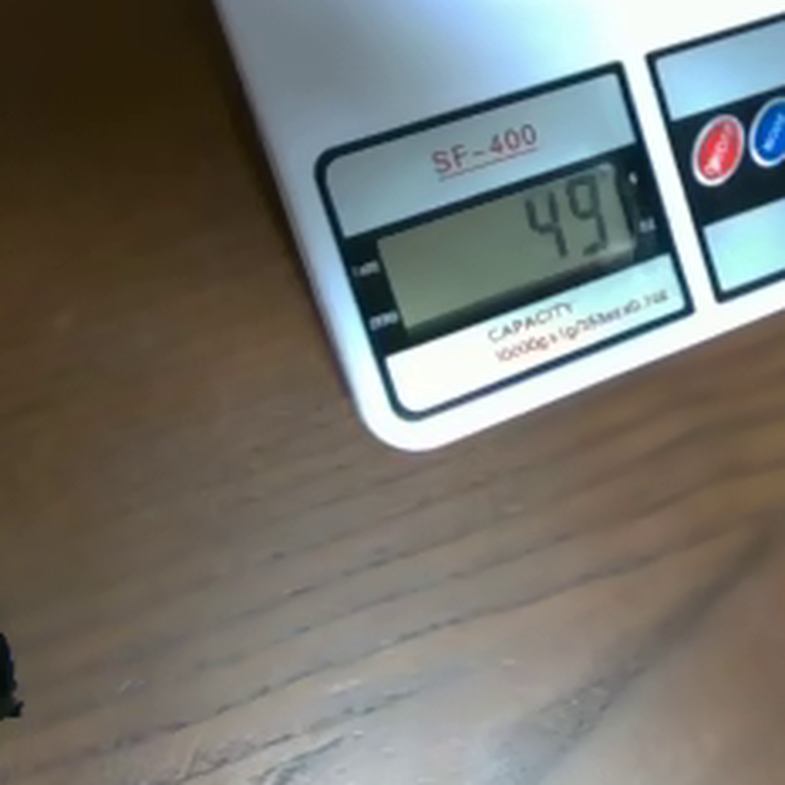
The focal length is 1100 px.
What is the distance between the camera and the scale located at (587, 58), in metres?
Close to 0.225 m.
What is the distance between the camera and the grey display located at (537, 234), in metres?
Close to 0.222 m.
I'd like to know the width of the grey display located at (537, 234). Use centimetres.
Somewhere near 1.9 cm.
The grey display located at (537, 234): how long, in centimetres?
Roughly 5.1 cm at its longest.
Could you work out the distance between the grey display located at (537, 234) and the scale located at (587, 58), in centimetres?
My estimate is 3.8 cm.
